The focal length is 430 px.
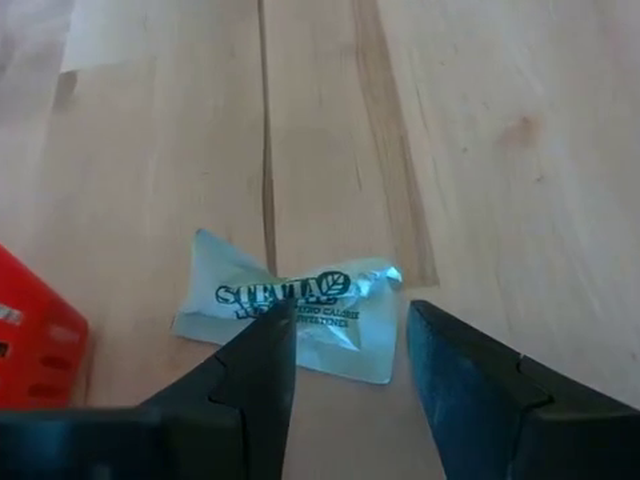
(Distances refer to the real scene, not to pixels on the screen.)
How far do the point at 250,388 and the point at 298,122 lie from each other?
0.101 metres

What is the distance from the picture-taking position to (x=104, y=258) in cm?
13.4

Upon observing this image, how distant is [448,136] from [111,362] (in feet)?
0.388

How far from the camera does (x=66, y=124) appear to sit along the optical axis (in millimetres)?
161

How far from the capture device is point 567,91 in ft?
0.431

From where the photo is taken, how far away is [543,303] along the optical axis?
10.8 centimetres

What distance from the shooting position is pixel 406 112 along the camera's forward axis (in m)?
0.138

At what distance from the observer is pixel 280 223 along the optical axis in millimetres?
129

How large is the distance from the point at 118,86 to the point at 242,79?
0.166 feet

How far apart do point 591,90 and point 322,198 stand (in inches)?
3.44

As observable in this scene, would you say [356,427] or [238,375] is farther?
[356,427]

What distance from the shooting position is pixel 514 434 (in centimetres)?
6.0

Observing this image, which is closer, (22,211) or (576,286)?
(576,286)

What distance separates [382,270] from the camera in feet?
0.382

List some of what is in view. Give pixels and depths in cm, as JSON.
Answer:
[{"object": "packet", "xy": [342, 330], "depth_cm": 11.0}]

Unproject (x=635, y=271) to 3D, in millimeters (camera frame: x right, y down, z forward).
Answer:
(78, 8, 107)

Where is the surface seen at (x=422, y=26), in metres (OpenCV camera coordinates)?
(0.036, -0.075, 0.152)

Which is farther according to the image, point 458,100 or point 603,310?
point 458,100
